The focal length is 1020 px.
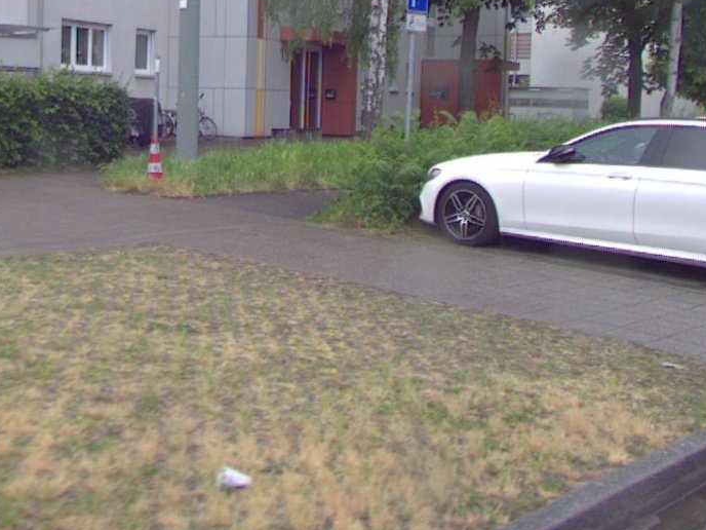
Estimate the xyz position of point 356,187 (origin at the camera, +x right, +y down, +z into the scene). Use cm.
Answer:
(2, -88, 1247)

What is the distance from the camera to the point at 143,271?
8273 millimetres

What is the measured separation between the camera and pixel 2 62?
15811 mm

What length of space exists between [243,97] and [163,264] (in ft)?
59.3

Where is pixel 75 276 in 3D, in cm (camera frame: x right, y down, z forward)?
(-216, 12, 784)

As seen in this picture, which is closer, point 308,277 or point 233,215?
point 308,277

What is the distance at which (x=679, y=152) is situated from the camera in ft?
34.1

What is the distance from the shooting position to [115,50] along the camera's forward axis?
80.3 ft

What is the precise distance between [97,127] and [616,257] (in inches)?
368

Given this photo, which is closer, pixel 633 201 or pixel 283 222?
pixel 633 201

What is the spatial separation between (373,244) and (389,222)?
1638 millimetres

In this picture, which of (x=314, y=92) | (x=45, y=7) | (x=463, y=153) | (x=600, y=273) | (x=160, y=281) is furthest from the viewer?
(x=314, y=92)

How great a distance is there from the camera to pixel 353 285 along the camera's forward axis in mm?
8452

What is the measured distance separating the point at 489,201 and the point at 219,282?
168 inches

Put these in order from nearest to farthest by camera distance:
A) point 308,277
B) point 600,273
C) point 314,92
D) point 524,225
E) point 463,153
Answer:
point 308,277 < point 600,273 < point 524,225 < point 463,153 < point 314,92

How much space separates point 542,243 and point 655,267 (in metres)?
1.35

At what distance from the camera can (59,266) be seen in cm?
815

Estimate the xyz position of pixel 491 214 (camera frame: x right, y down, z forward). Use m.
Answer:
(1.39, -0.53, 11.34)

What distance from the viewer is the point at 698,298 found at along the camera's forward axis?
401 inches

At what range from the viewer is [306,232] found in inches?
440

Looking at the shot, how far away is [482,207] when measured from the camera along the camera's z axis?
1156 centimetres

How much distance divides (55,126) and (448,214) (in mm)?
7767
